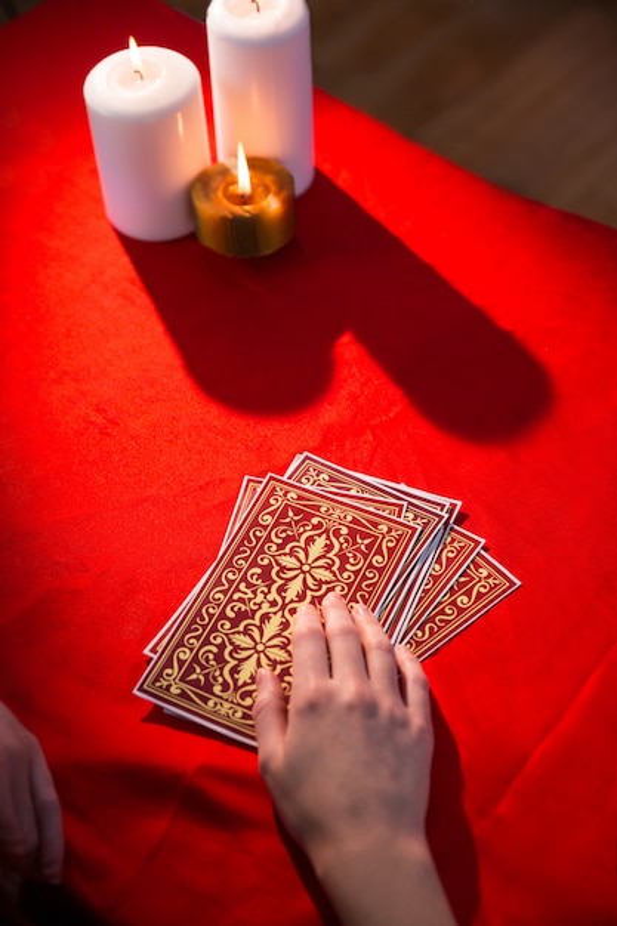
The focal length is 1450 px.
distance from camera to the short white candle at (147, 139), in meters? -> around 0.77 m
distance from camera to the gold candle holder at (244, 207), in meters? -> around 0.79 m
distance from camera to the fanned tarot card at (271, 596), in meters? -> around 0.67 m
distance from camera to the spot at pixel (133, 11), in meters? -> around 0.96 m
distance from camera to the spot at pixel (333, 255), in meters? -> around 0.81 m
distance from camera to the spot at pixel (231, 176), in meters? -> around 0.79 m
